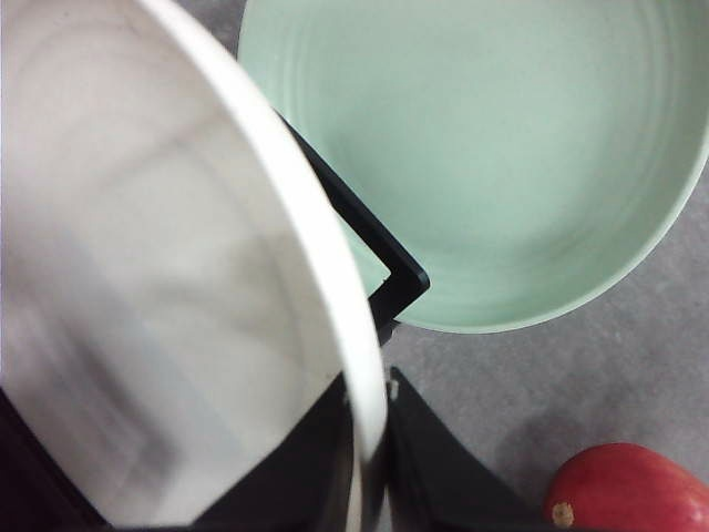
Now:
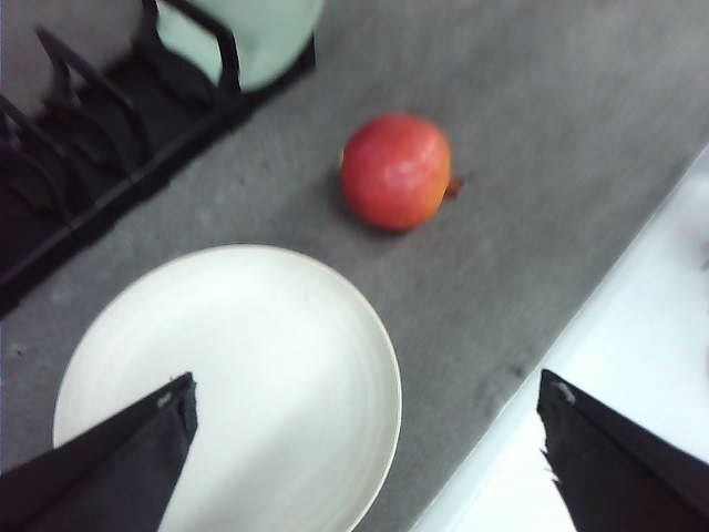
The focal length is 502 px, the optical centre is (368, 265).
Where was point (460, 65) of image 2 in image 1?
[669, 273]
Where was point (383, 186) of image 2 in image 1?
out of view
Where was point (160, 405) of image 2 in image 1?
on the gripper
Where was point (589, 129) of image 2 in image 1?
out of view
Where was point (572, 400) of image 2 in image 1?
on the gripper
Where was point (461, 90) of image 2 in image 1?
[672, 317]
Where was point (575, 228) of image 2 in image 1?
out of view
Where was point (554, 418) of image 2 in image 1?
on the gripper
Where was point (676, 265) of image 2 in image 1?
out of view
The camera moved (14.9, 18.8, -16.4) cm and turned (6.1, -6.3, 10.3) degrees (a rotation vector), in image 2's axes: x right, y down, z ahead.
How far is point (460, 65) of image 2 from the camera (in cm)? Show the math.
Same point in image 1: (669, 273)
Lens distortion: small
With the camera's turn undone = (669, 273) rotated by (-6.1, 6.3, -10.3) degrees = (751, 266)
Parallax in x = 751 − 460 = 291 px
Pixels from centre = 751 − 368 = 383 px
Depth = (focal length × move right − pixels from centre × move ahead) ÷ parallax = (502 × 14.9 − 383 × (-16.4)) ÷ 291 = (7479.8 − (-6281.2)) ÷ 291 = 13761 ÷ 291 = 47.3 cm
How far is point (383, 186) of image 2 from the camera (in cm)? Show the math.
Same point in image 1: out of view, so can't triangulate
Estimated depth ≈ 34.3 cm
